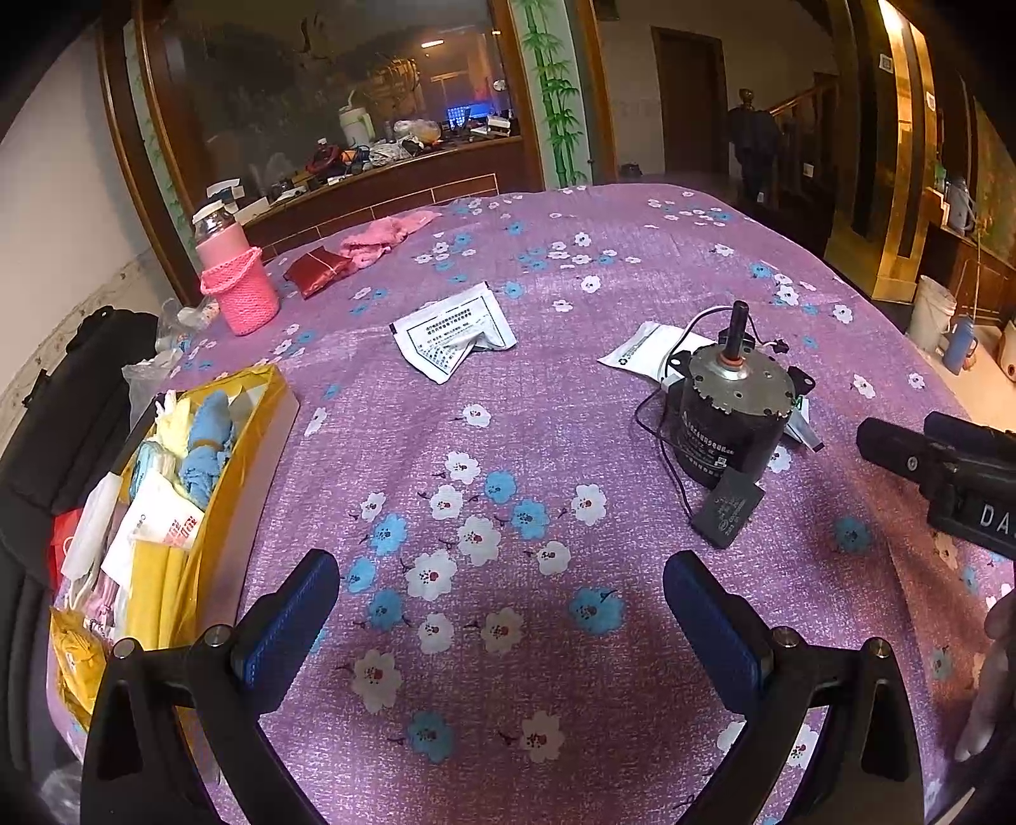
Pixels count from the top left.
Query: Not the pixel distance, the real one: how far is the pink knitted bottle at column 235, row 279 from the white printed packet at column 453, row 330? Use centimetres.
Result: 32.0 centimetres
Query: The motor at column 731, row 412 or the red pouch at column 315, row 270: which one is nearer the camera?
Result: the motor
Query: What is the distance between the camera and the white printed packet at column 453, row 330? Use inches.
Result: 11.2 inches
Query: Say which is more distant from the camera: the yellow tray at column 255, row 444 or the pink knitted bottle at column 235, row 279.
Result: the pink knitted bottle
